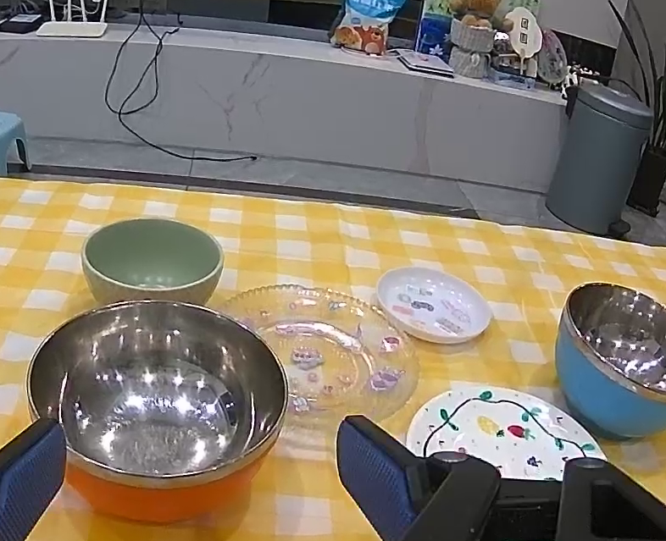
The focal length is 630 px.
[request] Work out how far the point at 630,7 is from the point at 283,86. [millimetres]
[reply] Just about 1252 millimetres.
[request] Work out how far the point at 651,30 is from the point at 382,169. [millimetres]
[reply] Just about 1114 millimetres.
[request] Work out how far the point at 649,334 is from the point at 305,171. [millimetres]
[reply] Just about 1352 millimetres.
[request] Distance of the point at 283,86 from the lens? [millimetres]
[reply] 1660 millimetres.
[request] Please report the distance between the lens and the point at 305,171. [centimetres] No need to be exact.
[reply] About 171 centimetres from the camera.
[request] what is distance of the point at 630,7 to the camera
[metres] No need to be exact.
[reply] It's roughly 1.85 metres from the lens.
